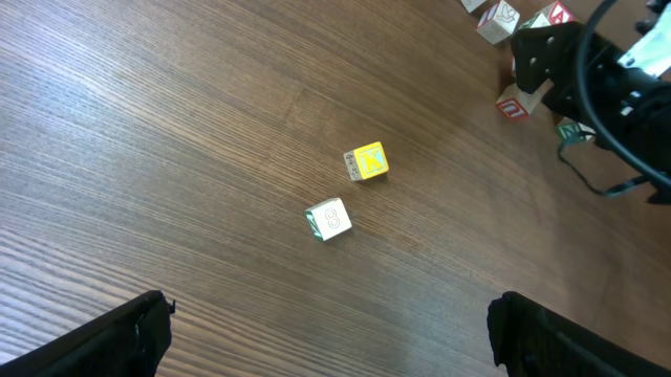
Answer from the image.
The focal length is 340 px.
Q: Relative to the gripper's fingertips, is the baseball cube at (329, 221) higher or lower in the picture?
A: higher
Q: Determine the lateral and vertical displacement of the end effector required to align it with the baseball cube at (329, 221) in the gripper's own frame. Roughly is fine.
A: left by 1 centimeter and down by 9 centimeters
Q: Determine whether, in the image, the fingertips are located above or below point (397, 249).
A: below
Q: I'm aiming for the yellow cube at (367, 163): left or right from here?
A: right
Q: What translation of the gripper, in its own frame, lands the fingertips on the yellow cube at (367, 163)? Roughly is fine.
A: right by 3 centimeters, then down by 5 centimeters, then forward by 23 centimeters
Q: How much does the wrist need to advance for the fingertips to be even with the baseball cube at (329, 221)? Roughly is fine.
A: roughly 19 centimeters
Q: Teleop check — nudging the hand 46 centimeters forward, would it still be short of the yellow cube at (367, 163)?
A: no
